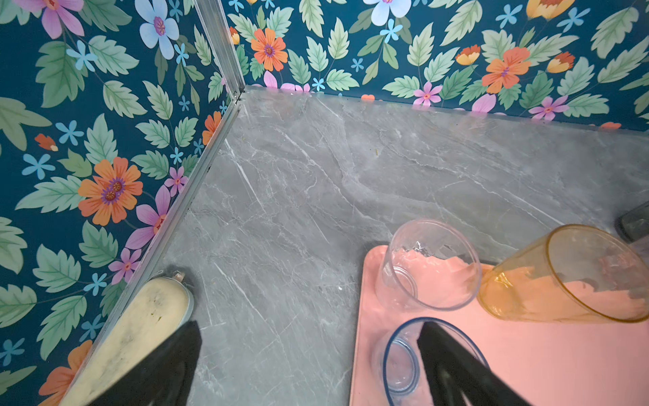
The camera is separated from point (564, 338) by thirty centimetres.
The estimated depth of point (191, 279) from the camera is thirty-six centimetres.
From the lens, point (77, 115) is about thirty-one centimetres away.
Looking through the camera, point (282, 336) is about thirty-two centimetres away.
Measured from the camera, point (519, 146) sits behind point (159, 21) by six centimetres.
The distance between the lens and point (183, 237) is forty centimetres.
